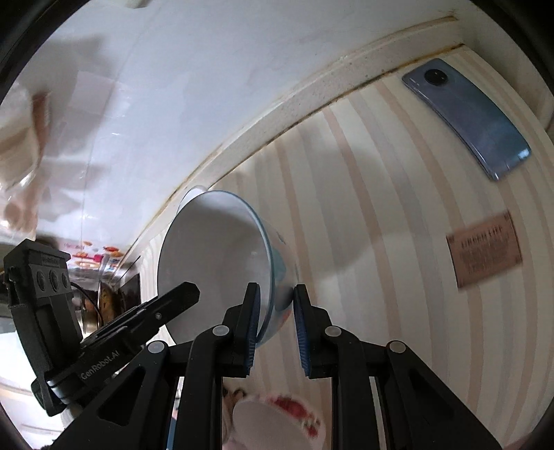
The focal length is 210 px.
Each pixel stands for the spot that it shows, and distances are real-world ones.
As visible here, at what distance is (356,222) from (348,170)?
0.057 m

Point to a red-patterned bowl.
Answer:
(277, 422)

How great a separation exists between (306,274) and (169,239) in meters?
0.141

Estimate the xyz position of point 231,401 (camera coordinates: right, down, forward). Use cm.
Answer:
(-7.4, 27.4, 26.6)

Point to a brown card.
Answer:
(484, 254)

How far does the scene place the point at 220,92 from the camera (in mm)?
205

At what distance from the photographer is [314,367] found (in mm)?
63

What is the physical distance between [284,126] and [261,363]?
12.45 inches

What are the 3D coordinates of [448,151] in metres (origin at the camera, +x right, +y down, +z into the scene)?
(0.160, -0.076, 0.139)

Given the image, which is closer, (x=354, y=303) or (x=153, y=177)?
(x=354, y=303)

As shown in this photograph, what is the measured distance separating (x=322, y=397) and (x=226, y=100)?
36.4cm

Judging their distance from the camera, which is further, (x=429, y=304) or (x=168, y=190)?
(x=168, y=190)

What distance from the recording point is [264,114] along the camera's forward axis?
246 mm

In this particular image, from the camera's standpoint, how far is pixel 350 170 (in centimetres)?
20.6

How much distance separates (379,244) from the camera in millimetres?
178

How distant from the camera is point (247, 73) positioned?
187mm

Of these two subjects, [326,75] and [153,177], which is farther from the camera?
[153,177]

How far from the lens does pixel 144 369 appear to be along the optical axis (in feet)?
0.171

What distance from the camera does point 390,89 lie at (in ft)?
0.586
